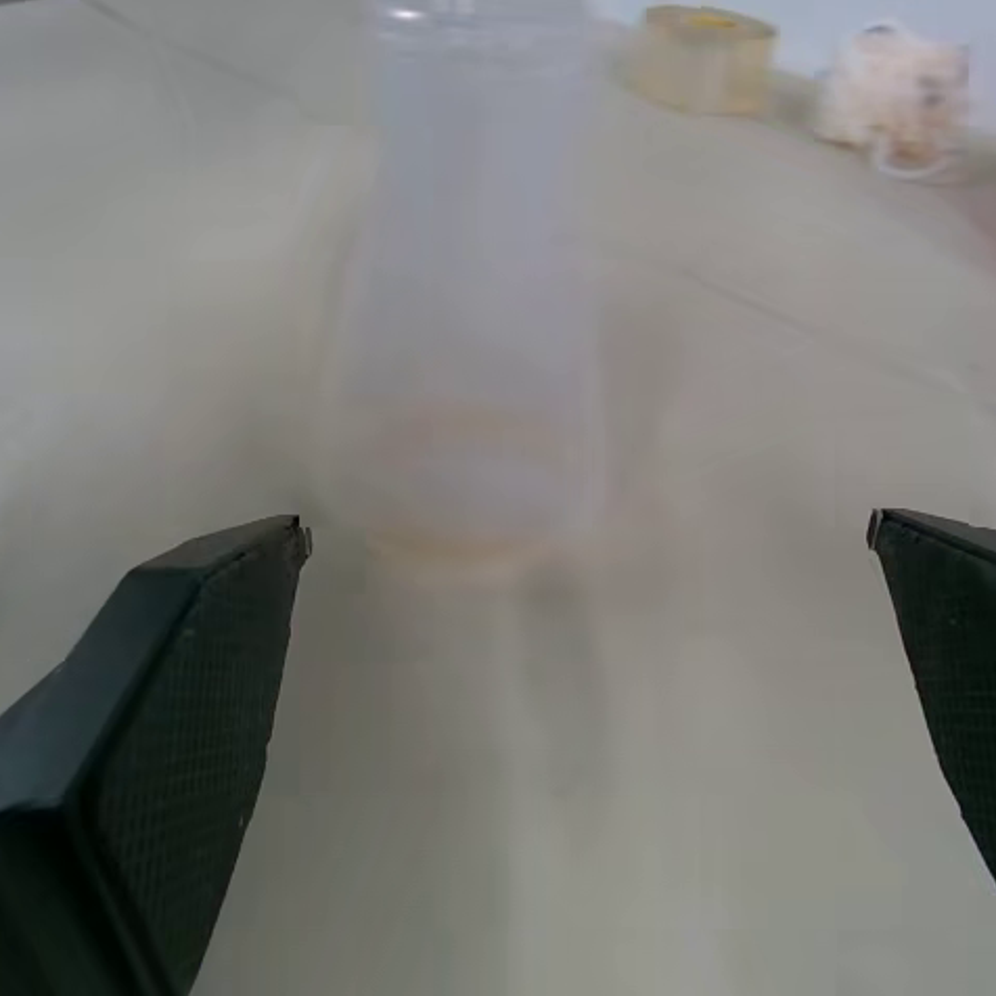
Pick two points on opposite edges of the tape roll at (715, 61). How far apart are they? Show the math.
Actual span ~ 10.3 cm
Edge pixels: (629, 52), (771, 68)
Apparent span = sqrt((771 - 629)**2 + (68 - 52)**2) = 143 px
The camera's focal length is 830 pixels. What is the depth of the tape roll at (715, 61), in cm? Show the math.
Depth = focal length * actual span / apparent span = 830 * 10.3 / 143 = 59.8 cm
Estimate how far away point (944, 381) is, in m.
0.341
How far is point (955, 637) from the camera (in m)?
0.084
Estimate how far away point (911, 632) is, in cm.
9.5
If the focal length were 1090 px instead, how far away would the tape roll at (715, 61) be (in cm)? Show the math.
Depth = focal length * actual span / apparent span = 1090 * 10.3 / 143 = 78.5 cm
